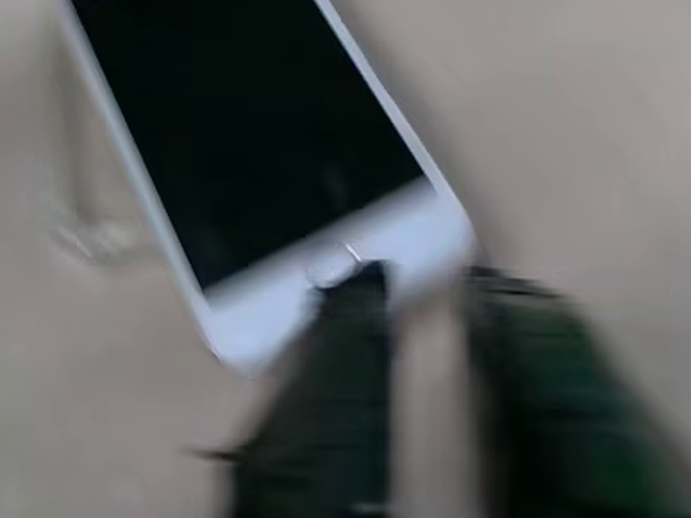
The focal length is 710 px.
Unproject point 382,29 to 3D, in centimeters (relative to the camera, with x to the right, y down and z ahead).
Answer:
(0.9, -5.7, 17.3)

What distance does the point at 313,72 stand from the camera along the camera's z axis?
15.9 centimetres

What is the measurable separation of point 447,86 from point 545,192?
0.04m

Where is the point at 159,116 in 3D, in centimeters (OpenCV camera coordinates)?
(-4.2, -3.2, 15.8)

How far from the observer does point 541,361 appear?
2.69 inches

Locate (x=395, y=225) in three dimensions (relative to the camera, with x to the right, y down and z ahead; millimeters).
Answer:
(10, -7, 146)

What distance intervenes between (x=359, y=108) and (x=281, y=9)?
0.03 metres

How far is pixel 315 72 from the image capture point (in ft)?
0.52

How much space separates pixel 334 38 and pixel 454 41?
0.100 ft

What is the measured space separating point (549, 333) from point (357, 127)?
0.296ft

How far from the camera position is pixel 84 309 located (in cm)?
15.3

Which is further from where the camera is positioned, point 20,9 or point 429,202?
point 20,9

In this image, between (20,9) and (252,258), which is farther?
(20,9)

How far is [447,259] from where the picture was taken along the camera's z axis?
143 mm

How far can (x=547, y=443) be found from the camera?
0.06 metres

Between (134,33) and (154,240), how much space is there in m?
0.05

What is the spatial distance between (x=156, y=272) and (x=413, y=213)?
2.27 inches

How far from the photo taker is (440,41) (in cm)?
17.1

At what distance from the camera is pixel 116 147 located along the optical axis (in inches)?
6.50

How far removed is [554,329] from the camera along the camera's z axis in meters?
0.07
